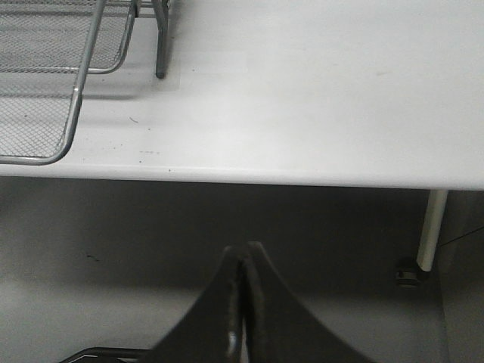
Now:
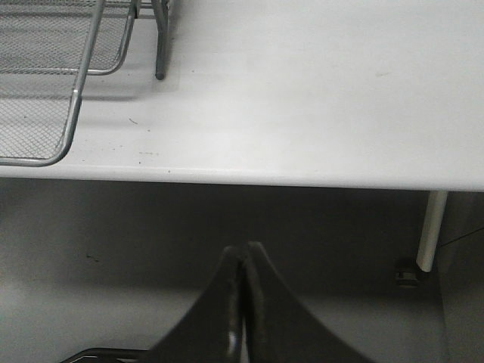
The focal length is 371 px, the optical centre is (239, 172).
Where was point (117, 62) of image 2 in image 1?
[118, 61]
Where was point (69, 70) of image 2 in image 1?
[69, 69]
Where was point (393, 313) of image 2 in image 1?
[393, 313]
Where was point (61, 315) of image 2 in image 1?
[61, 315]
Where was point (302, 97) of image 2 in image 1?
[303, 96]
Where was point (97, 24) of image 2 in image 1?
[97, 23]
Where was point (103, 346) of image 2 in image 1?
[103, 346]
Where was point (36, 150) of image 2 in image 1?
[37, 149]
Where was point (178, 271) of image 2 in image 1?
[178, 271]
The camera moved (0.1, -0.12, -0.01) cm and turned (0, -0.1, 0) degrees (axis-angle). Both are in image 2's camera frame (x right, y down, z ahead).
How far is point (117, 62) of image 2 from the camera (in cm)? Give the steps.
In image 1: (118, 61)
Lens distortion: small
Corrected for the turn = (118, 61) rotated by (0, 0.1, 0) degrees = (119, 61)
Shift in x = 119 - 117 = 2 px, too small to triangulate
Estimated depth ≈ 36.8 cm
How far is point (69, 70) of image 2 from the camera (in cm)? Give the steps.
In image 1: (69, 69)
Lens distortion: small
Corrected for the turn = (69, 69) rotated by (0, 0.1, 0) degrees = (70, 69)
Shift in x = 70 - 69 = 1 px, too small to triangulate
Estimated depth ≈ 37.5 cm
